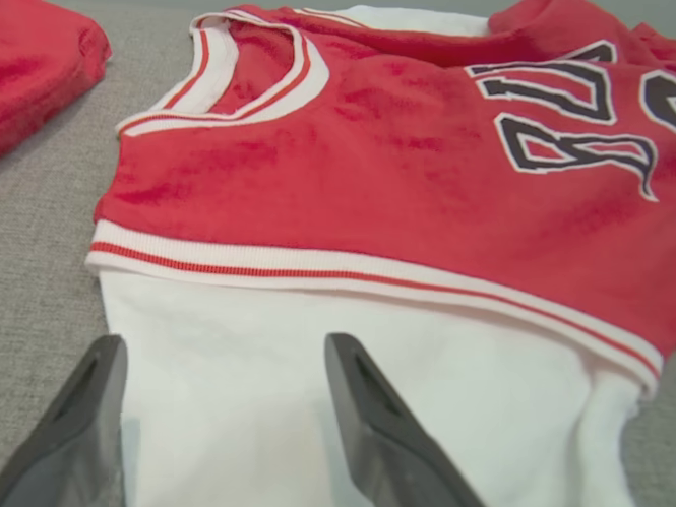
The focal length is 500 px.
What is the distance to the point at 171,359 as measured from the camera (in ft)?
0.41

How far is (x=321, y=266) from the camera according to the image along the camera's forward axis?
0.506 feet

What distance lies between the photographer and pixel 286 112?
206mm

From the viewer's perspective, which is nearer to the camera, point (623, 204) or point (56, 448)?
point (56, 448)

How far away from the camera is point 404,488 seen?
0.233 ft

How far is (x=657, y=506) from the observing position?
0.428 feet

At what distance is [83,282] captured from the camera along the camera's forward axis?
137 millimetres

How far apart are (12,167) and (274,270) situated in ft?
0.36

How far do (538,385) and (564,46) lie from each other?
0.588 feet

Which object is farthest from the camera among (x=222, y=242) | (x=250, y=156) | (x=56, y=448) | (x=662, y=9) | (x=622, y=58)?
(x=662, y=9)

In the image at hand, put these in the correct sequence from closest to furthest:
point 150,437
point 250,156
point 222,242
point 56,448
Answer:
point 56,448
point 150,437
point 222,242
point 250,156

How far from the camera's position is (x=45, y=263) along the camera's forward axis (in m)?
0.14

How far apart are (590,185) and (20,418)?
0.649ft

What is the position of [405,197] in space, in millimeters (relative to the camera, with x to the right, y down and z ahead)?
(22, -19, 185)

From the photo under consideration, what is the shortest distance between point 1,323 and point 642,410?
182 mm

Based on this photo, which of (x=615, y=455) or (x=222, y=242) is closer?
(x=615, y=455)

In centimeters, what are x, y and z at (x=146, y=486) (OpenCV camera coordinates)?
(-4.2, 5.3, 10.1)

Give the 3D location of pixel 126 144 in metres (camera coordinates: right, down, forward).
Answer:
(-0.076, -0.040, 0.174)

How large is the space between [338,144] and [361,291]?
0.07 m

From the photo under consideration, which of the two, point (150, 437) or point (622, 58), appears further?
point (622, 58)

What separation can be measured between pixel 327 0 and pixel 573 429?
599mm

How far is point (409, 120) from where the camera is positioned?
0.21 meters

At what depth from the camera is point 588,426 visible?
0.14 m
